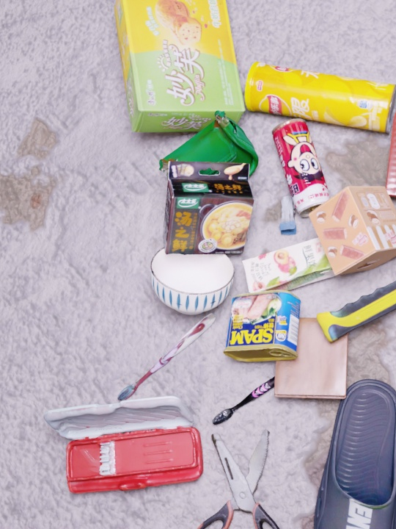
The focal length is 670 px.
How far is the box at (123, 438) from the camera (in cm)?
94.1
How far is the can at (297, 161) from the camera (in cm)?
96.9
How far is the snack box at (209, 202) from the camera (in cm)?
92.9
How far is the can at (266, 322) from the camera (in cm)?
92.3
